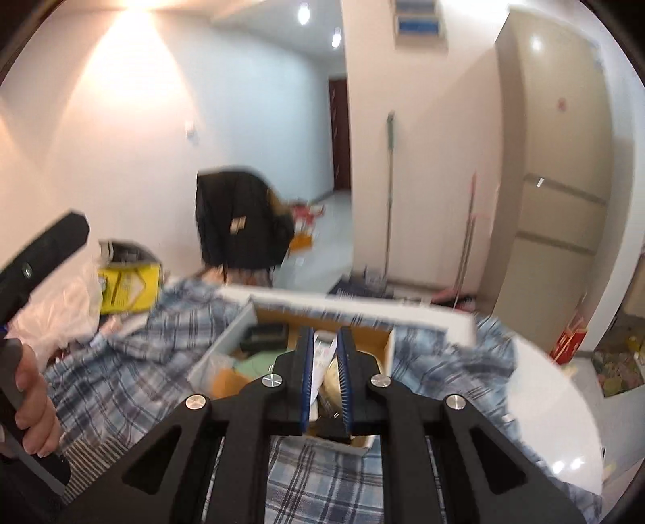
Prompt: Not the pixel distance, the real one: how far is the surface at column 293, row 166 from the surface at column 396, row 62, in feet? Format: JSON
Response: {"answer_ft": 7}

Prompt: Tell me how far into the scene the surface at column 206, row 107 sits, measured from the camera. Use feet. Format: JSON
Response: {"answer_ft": 5}

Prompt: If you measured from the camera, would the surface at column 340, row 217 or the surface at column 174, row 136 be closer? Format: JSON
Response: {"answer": "surface at column 174, row 136"}

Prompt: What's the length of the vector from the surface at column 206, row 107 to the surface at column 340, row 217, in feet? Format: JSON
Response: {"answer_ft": 7}

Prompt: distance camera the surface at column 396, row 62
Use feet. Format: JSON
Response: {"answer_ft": 3}

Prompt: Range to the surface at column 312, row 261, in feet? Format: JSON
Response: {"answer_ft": 7}

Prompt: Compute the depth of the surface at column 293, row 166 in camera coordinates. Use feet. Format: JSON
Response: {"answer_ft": 10}

